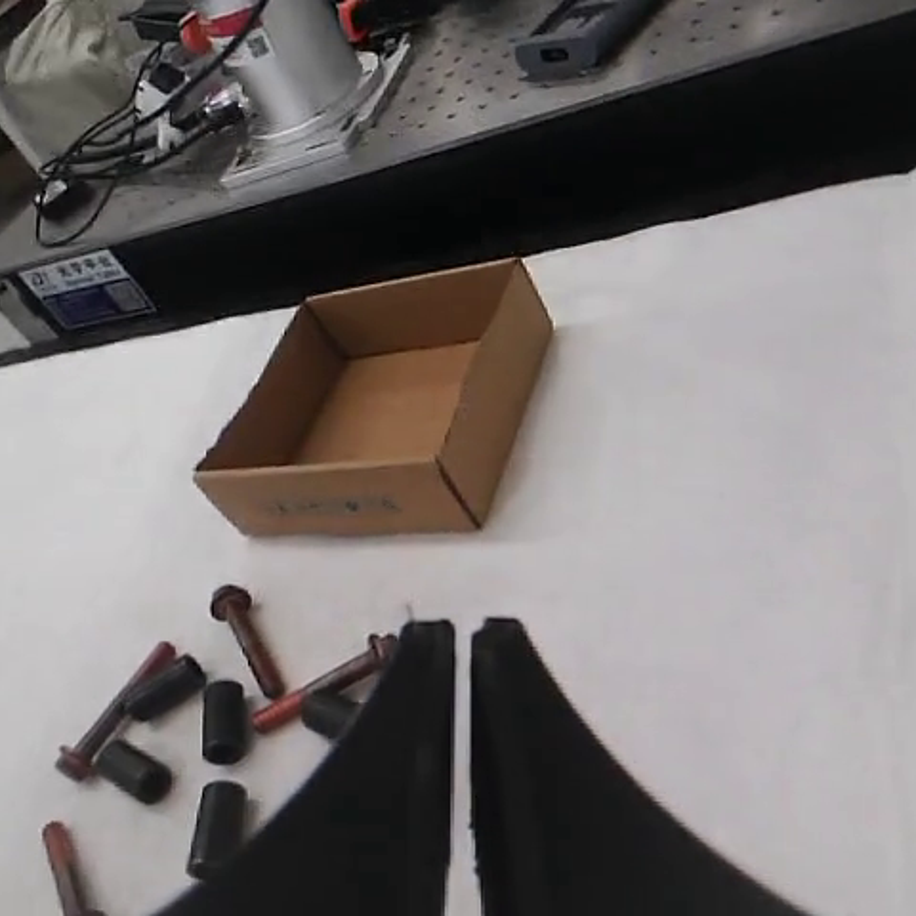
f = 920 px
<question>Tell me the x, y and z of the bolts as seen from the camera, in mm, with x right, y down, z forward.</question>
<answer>(-101, 103, 438)</answer>
